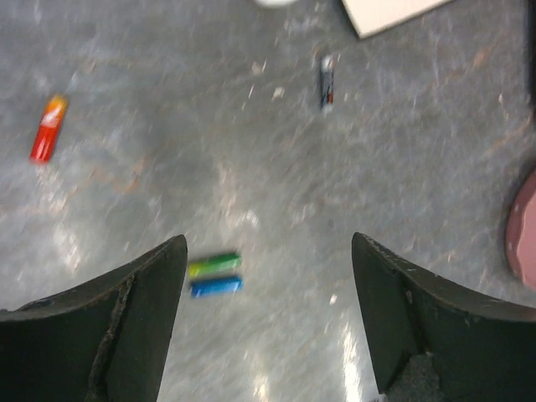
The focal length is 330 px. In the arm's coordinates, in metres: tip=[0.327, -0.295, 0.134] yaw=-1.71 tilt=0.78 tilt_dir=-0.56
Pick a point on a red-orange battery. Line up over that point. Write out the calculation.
Red-orange battery: at (54, 110)
Spot straight below the gripper: (211, 202)
Error right in the image ≈ -0.098 m
Error up in the image ≈ 0.067 m
Image right, in the arm's axes = (cos(yaw), sin(yaw)) = (cos(-1.71), sin(-1.71)) = (-0.139, -0.990)
Image up, in the arm's axes = (-sin(yaw), cos(yaw)) = (0.990, -0.139)
Move = error right * image right + error up * image up = -0.098 * (-0.139, -0.990) + 0.067 * (0.990, -0.139) = (0.080, 0.088) m
New position = tip + move = (0.327, -0.295) + (0.080, 0.088) = (0.407, -0.207) m
Distance to move = sqrt(0.080^2 + 0.088^2) = 0.119 m
Already lined up (within 0.02 m)? 0.119 >= 0.02, so no
